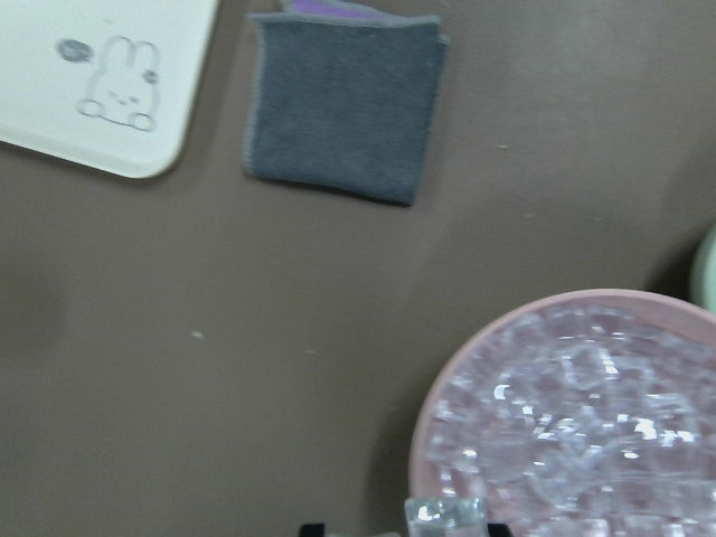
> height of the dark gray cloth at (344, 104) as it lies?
1.5 cm.
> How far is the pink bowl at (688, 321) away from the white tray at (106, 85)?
40.9 cm.
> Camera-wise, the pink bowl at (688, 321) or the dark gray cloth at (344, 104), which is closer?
The pink bowl.
